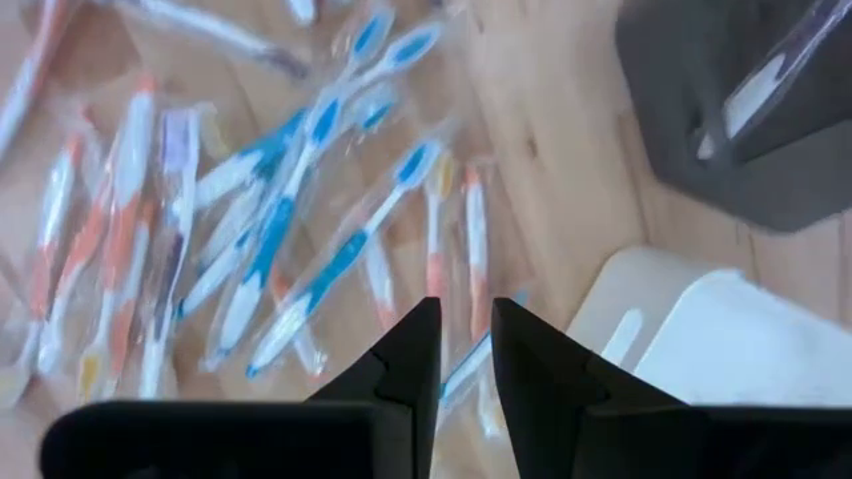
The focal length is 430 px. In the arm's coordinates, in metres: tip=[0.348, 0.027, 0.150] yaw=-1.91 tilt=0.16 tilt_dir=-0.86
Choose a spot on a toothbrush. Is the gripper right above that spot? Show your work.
Toothbrush: at (418, 161)
Going straight down, the gripper lands at: (422, 214)
Offset right in the image ≈ -0.004 m
Offset up in the image ≈ 0.033 m
Image right, in the arm's axes = (cos(yaw), sin(yaw)) = (cos(-1.91), sin(-1.91)) = (-0.333, -0.943)
Image up, in the arm's axes = (-sin(yaw), cos(yaw)) = (0.943, -0.333)
Move = offset right × image right + offset up × image up = -0.004 × (-0.333, -0.943) + 0.033 × (0.943, -0.333) = (0.032, -0.007) m
New position = tip + move = (0.348, 0.027) + (0.032, -0.007) = (0.380, 0.020) m
Length of the move = √(0.032² + (-0.007)²) = 0.033 m
Lined up (within 0.02 m)? 0.033 ≥ 0.02, so no
